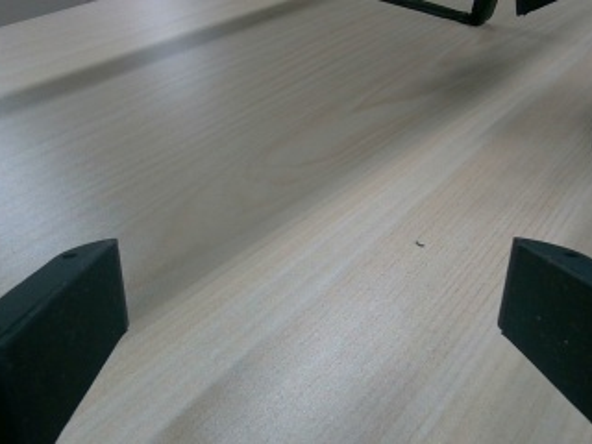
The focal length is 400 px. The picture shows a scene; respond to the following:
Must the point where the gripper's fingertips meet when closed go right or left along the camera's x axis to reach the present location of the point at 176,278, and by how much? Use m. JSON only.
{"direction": "left", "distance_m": 0.052}

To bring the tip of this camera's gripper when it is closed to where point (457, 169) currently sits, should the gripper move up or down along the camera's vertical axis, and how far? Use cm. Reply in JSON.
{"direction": "up", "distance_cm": 3.2}

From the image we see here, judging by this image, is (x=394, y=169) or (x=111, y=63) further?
(x=111, y=63)

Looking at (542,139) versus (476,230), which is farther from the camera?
(542,139)

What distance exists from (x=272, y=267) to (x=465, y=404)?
79 millimetres

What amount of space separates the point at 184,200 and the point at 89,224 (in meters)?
0.043

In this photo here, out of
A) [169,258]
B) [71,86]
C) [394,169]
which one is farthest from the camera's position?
[71,86]

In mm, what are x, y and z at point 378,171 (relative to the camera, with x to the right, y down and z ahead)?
(40, -25, 199)

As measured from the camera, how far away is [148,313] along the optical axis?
0.469ft

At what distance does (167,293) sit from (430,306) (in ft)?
0.314

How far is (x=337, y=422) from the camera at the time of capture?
0.379 ft

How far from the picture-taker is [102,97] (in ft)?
0.864

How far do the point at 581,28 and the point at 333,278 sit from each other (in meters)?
0.323

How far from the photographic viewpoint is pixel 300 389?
0.123m

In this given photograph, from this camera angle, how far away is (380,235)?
6.60 inches

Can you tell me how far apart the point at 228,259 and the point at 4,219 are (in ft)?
0.370

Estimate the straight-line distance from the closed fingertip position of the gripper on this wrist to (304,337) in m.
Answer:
0.040

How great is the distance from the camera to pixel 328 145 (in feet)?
0.709

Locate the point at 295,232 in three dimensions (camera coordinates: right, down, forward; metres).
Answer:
(-0.001, 0.004, 0.171)

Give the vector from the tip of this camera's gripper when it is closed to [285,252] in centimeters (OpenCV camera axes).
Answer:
(-1.0, 0.6, 5.0)

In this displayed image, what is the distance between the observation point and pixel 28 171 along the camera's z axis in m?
0.207

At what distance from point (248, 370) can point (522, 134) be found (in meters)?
0.190

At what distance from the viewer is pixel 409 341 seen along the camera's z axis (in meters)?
0.133

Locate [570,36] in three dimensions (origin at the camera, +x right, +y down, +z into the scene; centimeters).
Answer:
(21.0, -14.3, 31.4)

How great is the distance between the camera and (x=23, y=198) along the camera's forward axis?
0.625 ft

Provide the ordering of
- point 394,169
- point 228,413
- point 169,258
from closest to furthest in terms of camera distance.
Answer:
1. point 228,413
2. point 169,258
3. point 394,169

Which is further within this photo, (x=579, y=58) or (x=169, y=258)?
(x=579, y=58)
